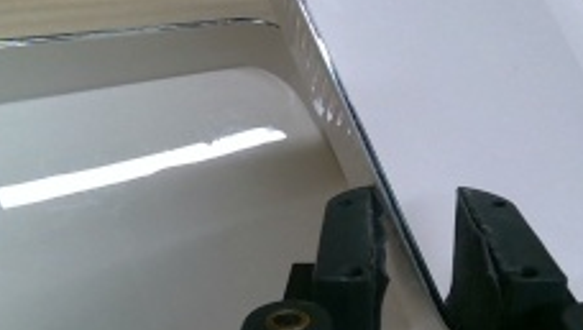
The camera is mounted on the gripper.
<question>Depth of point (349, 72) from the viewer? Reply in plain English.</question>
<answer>The distance from the camera to point (349, 72) is 160 mm.</answer>
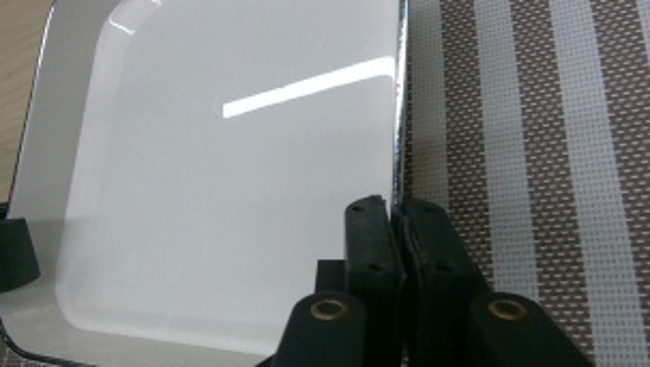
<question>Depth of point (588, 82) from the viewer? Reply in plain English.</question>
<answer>The distance from the camera to point (588, 82) is 130 mm.</answer>
